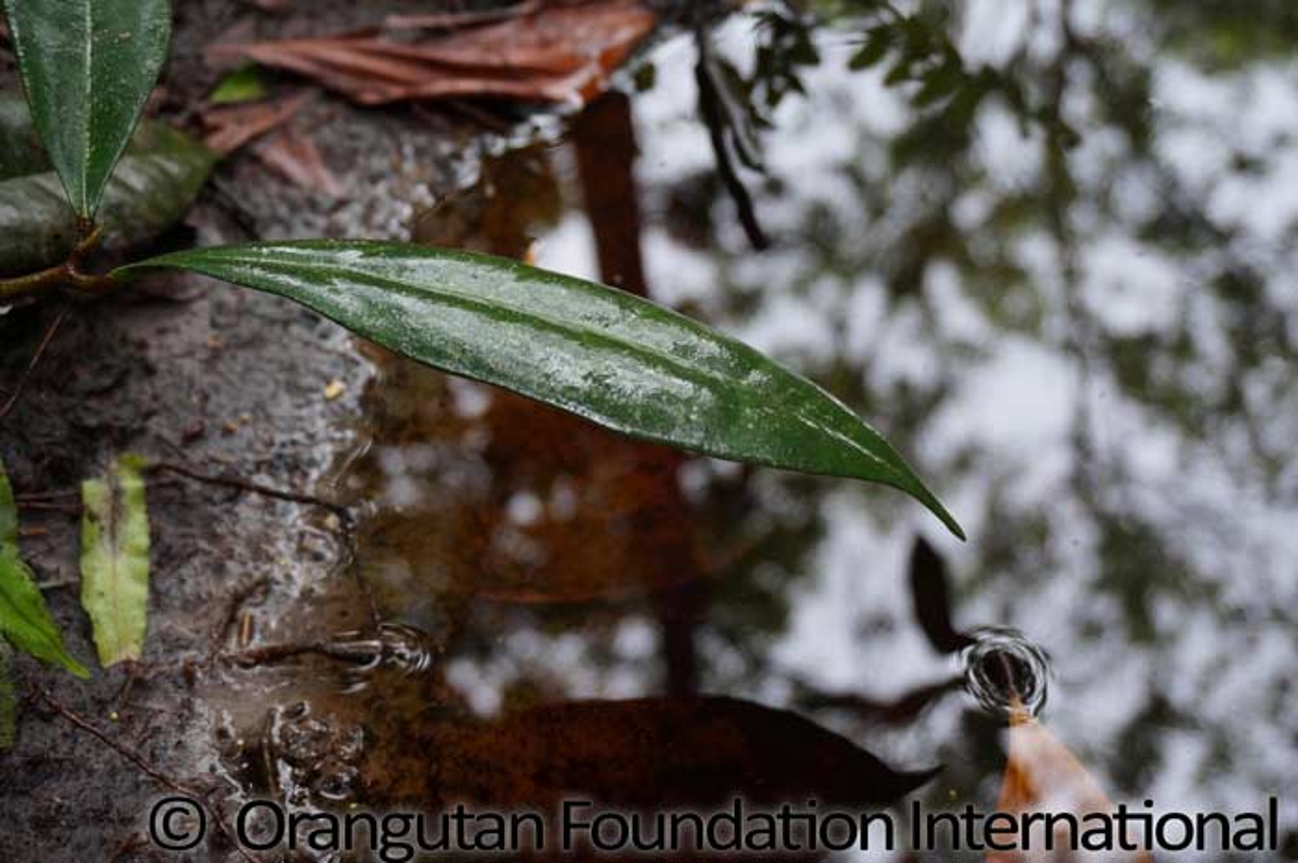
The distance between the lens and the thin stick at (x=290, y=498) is 35.5 cm.
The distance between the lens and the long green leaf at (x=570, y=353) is 29.7 cm.
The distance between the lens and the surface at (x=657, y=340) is 29.9 cm.
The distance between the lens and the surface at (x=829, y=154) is 43.4 cm.
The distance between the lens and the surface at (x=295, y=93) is 43.4 cm.
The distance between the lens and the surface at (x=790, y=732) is 33.1 cm.
